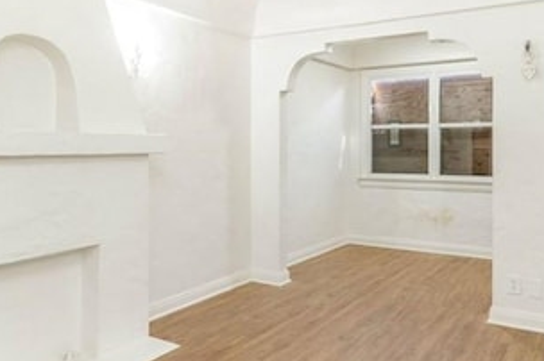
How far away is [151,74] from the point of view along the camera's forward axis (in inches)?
146

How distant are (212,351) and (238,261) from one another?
1509mm

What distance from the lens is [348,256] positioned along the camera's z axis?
230 inches

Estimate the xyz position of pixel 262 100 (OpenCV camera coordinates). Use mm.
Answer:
(-92, -779, 4709)

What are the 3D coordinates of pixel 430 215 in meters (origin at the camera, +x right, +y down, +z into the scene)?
(1.96, 0.42, 6.06)

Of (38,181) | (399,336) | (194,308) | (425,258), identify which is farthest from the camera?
(425,258)

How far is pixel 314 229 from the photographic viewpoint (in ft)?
19.6

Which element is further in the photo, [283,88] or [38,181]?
[283,88]

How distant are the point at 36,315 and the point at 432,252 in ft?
14.8

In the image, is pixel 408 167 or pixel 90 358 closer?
pixel 90 358

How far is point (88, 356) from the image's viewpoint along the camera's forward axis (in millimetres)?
3099

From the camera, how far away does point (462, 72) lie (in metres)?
5.83

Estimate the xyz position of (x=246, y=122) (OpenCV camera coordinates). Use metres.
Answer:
(-0.25, -0.57, 4.73)

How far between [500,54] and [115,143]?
2776mm

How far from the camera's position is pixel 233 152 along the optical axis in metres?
4.56

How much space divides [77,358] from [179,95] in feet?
6.68

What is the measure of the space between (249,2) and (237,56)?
0.52 meters

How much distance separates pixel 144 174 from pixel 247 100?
1693 millimetres

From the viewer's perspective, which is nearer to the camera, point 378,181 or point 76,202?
point 76,202

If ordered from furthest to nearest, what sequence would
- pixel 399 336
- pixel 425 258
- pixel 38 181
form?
pixel 425 258
pixel 399 336
pixel 38 181

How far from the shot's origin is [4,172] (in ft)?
8.41

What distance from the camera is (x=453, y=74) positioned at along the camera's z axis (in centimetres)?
590

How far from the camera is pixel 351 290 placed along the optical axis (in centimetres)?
452
